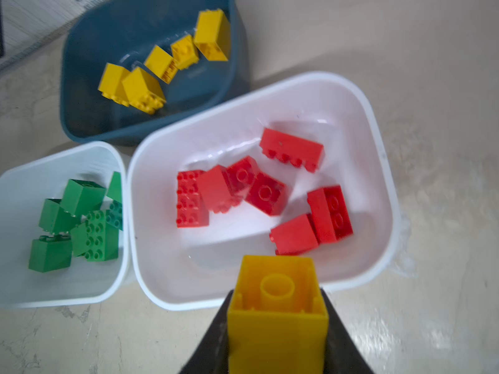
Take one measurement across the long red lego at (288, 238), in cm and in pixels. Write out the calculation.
Actual size ~ 4.1 cm
Edges: (275, 244), (314, 229)
Apparent size = sqrt((314 - 275)**2 + (244 - 229)**2) = 42 px
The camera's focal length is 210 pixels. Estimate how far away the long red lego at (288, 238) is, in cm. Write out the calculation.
Distance = focal length * actual size / apparent size = 210 * 4.1 / 42 = 20.5 cm
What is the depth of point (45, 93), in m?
0.39
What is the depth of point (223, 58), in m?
0.28
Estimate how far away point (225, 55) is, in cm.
27.1
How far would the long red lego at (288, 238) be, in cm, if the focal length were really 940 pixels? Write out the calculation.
Distance = focal length * actual size / apparent size = 940 * 4.1 / 42 = 91.8 cm
